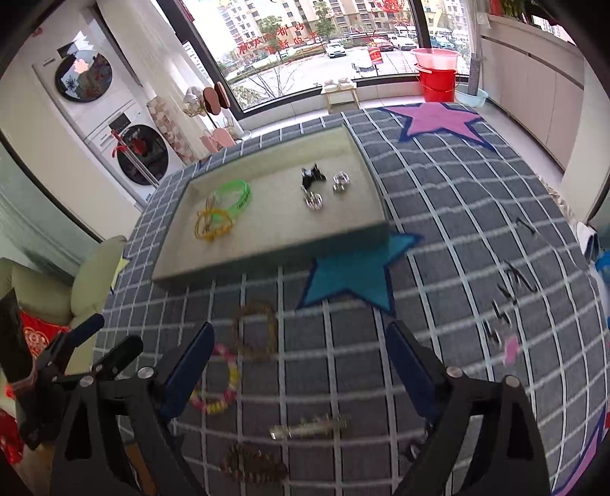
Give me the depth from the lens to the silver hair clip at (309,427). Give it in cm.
14.8 centimeters
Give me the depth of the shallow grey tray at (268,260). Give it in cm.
23.1 centimeters
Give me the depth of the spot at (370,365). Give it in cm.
16.6 centimeters
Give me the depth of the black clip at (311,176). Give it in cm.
28.5 centimeters
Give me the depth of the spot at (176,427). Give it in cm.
18.0 centimeters
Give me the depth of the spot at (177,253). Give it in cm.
32.2 centimeters
